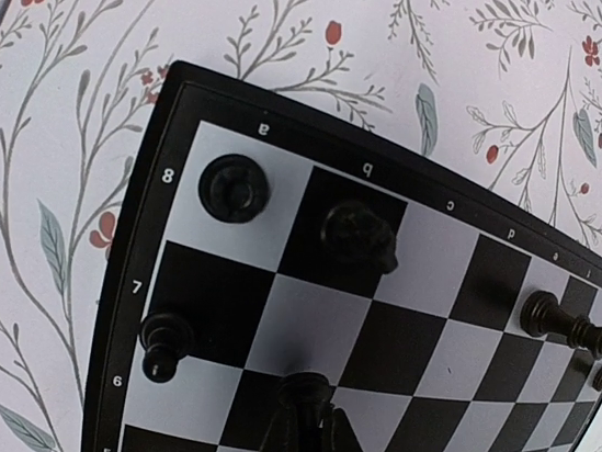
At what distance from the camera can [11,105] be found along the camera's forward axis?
91 mm

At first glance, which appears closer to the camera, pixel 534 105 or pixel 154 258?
pixel 154 258

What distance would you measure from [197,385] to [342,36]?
0.121 metres

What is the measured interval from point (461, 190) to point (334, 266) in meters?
0.049

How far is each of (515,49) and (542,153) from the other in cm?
4.7

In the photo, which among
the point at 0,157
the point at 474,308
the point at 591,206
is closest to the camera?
the point at 0,157

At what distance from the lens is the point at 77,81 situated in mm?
96

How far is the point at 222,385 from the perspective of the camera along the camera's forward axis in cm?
10.5

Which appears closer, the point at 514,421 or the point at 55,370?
the point at 55,370

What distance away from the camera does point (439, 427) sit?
0.129 m

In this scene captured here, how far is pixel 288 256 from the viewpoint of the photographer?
0.104 meters

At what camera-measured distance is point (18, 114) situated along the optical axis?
0.304 feet

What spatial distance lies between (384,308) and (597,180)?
0.147 meters

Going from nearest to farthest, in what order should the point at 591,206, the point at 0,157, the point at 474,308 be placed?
the point at 0,157
the point at 474,308
the point at 591,206

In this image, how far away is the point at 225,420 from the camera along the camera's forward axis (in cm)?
10.7

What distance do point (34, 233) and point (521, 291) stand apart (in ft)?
0.578

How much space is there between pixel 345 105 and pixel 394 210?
0.038 meters

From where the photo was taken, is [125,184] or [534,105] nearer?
[125,184]

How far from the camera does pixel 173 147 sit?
92 mm

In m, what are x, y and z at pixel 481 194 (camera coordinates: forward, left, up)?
(0.117, -0.061, 0.011)

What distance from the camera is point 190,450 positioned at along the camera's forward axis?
10.6 cm

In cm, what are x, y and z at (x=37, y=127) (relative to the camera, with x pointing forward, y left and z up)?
(9.5, 8.3, 3.1)

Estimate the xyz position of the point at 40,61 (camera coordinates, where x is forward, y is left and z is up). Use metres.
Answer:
(0.092, 0.084, 0.053)
